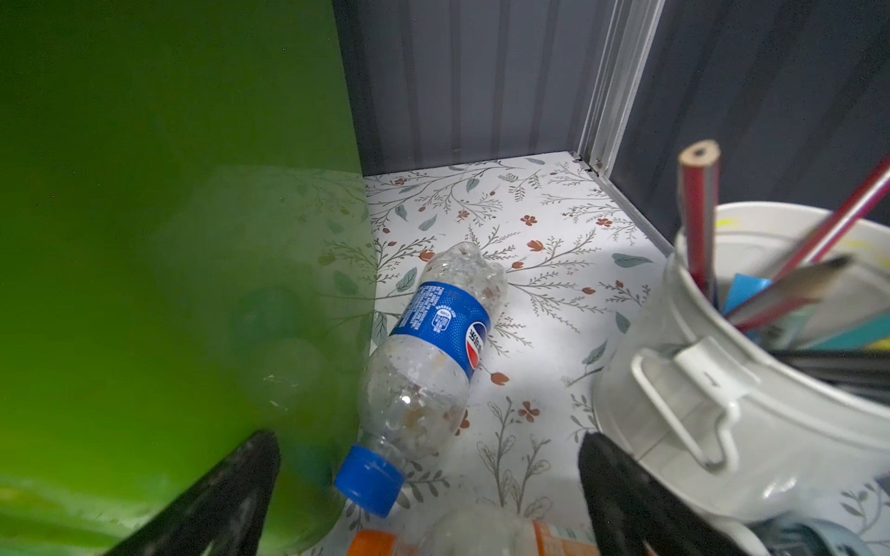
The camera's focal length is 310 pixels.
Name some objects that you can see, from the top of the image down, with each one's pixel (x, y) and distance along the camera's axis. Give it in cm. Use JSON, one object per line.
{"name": "red pencil", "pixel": [698, 169], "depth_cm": 7.6}
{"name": "clear plastic pepsi bottle", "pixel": [413, 389], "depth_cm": 16.1}
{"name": "white metal bucket", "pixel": [734, 431], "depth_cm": 10.6}

